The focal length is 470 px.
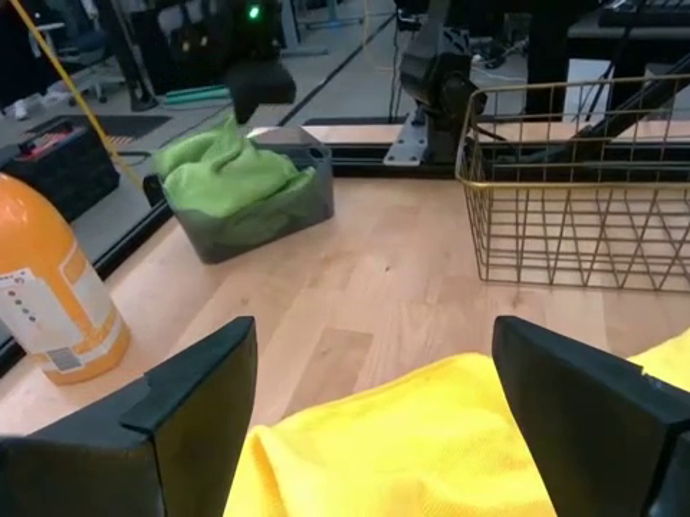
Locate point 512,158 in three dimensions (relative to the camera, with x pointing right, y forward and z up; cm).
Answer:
(21.6, 60.7, 12.9)

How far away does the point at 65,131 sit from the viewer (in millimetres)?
2767

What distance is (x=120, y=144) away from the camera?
11.657 ft

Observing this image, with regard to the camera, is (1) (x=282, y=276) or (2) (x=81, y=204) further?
(2) (x=81, y=204)

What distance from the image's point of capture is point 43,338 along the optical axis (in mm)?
392

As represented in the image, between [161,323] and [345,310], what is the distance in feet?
0.641

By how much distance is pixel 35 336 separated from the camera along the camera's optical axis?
39.0cm

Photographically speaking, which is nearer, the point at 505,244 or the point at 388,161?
the point at 505,244

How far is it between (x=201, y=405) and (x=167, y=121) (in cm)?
418.0

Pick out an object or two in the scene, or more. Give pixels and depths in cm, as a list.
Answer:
- dark basket (270, 223): 55.6 cm

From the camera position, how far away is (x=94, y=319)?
1.353 ft

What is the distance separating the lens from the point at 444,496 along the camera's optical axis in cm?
28.4

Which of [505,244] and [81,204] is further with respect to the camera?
[81,204]

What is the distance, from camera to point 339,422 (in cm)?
34.4

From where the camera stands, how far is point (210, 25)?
42.8 centimetres

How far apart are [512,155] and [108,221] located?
2459mm

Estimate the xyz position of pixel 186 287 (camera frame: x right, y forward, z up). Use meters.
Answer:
(-0.182, 0.527, -0.034)

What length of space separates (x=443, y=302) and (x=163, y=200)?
433 millimetres
